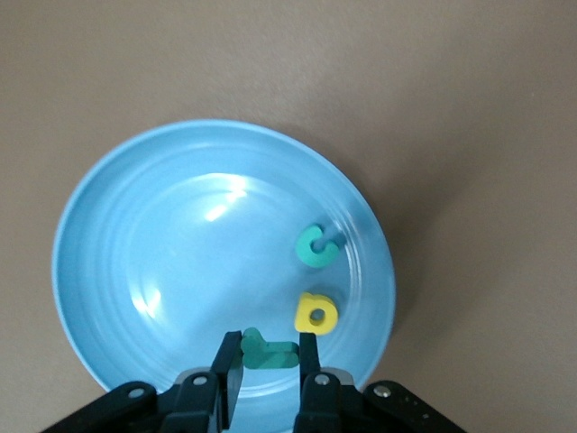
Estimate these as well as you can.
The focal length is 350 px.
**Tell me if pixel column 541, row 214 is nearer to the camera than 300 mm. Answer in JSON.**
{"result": true}

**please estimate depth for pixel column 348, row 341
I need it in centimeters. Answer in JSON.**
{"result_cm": 21.6}

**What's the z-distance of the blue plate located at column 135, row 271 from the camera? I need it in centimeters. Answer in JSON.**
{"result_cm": 22.0}

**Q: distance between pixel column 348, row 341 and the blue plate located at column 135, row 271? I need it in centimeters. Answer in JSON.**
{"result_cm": 14.1}

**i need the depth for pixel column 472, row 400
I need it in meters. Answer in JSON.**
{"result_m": 0.232}

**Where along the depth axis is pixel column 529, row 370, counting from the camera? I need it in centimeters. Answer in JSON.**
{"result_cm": 22.6}

